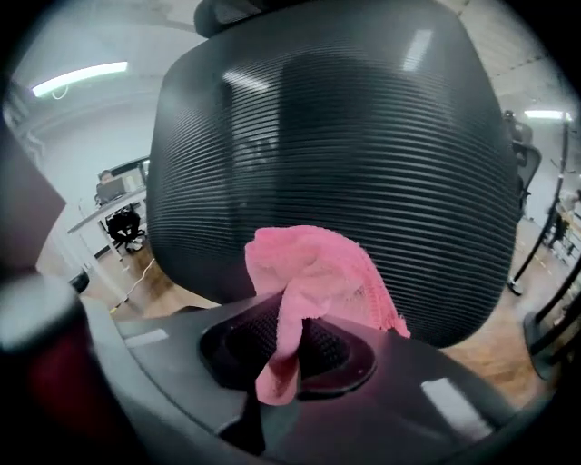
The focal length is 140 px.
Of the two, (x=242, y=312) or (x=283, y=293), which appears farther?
(x=283, y=293)

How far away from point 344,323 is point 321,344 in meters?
0.021

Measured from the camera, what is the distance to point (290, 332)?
0.082 metres

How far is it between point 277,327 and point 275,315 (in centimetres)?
1.2

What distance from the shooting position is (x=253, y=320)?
6.6cm

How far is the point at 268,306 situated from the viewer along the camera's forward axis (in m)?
0.080

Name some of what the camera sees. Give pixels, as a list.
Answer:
- pink cloth (312, 272)

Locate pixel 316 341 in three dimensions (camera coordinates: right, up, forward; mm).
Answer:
(17, -77, 75)

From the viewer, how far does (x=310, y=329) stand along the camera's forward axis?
0.079 metres

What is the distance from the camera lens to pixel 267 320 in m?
0.078

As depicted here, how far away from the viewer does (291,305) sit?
3.34 inches

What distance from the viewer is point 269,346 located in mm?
79

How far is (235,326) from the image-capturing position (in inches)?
2.14

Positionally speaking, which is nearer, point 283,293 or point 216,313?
point 216,313

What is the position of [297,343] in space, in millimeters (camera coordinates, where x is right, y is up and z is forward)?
(4, -85, 83)
